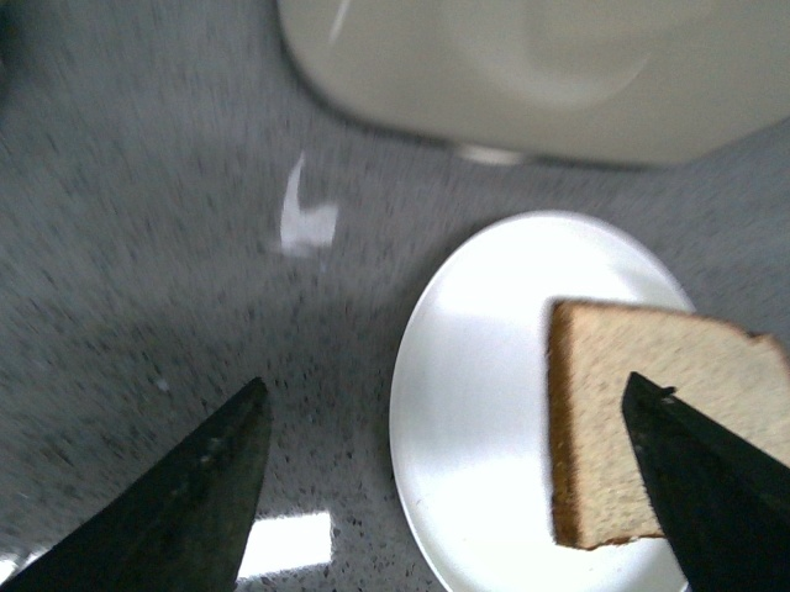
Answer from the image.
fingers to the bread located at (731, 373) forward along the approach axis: 11.3 centimeters
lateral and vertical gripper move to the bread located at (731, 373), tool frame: right by 15.7 centimeters / down by 8.4 centimeters
